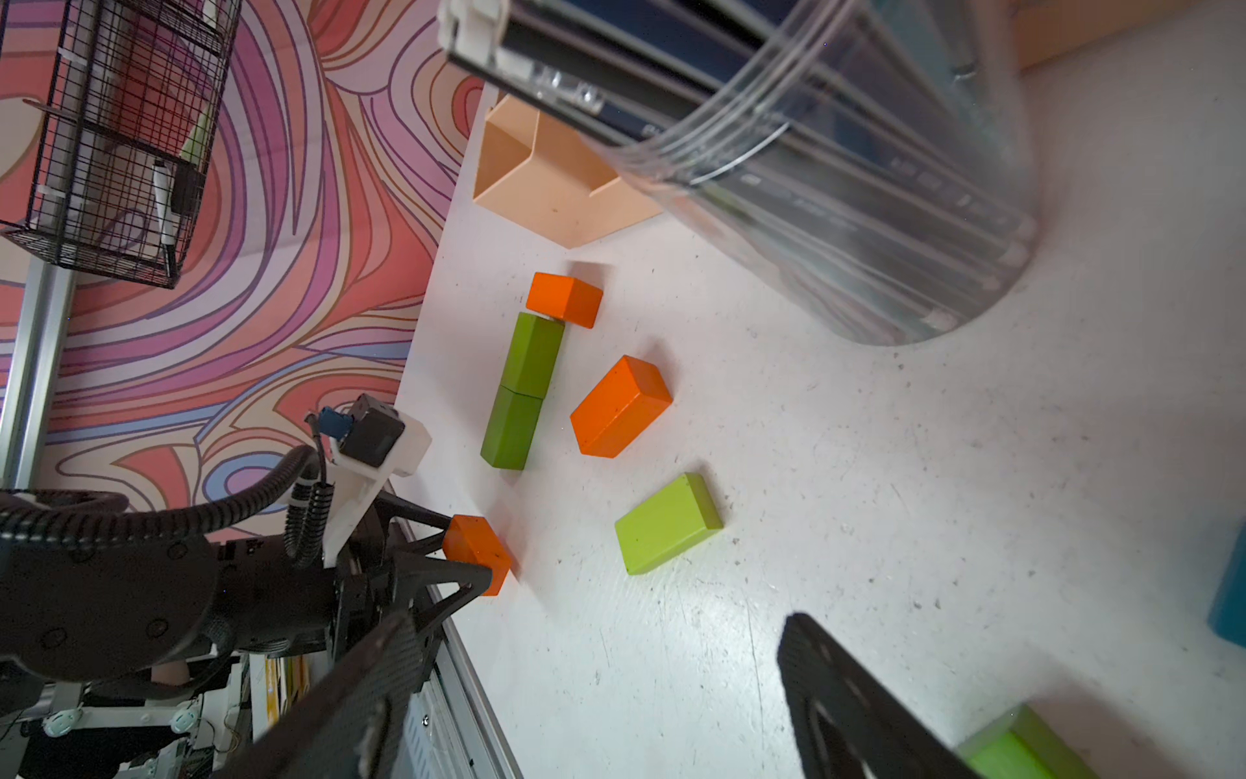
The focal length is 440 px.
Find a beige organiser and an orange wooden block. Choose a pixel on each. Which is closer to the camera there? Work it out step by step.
Beige organiser: at (547, 185), depth ≈ 28.3 cm
Orange wooden block: at (469, 544), depth ≈ 33.6 cm
Depths: 28.3 < 33.6
Closer to the camera: beige organiser
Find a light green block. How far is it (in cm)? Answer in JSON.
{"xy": [672, 520], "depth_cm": 23.2}
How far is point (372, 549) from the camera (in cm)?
28.0
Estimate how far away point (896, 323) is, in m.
0.16
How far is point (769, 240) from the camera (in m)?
0.12
